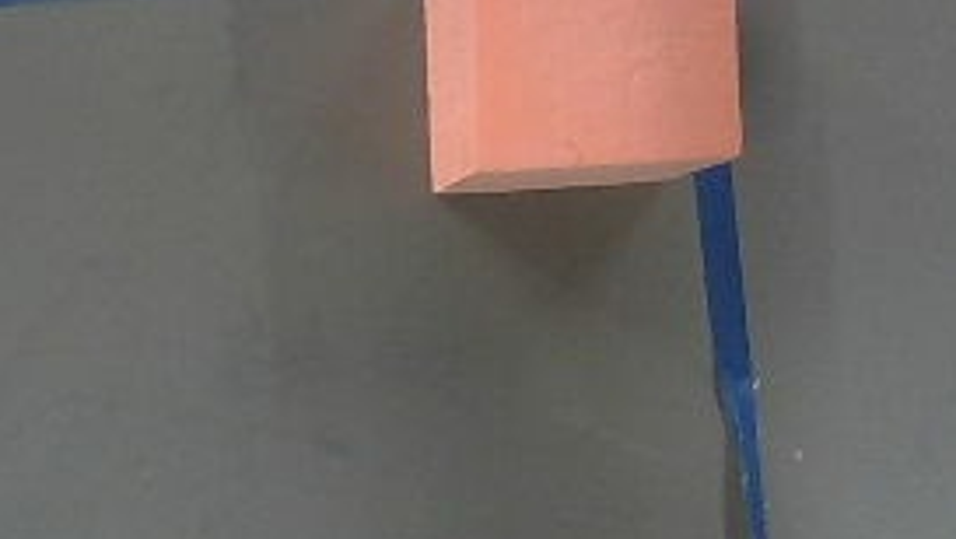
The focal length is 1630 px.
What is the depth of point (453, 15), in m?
0.378
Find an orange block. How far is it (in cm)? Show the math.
Position in the image: (579, 5)
Edge pixels: (429, 43), (734, 32)
Span in pixels = sqrt((734 - 429)**2 + (43 - 32)**2) = 305 px
Real span ~ 7.2 cm
Depth = focal length * real span / span in pixels = 1630 * 7.2 / 305 = 38.5 cm
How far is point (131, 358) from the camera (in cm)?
41.3
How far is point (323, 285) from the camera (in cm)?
41.6
